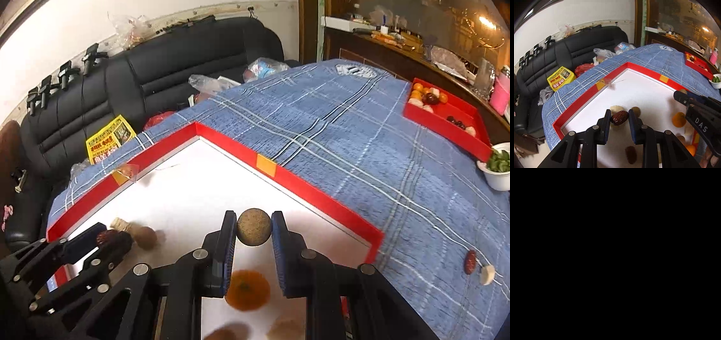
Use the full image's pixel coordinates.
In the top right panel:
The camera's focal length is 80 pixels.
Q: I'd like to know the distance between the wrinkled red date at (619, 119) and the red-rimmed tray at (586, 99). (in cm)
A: 8.7
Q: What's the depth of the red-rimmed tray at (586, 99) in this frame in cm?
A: 15.7
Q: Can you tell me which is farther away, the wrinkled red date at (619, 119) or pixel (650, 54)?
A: pixel (650, 54)
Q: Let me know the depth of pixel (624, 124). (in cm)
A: 13.6
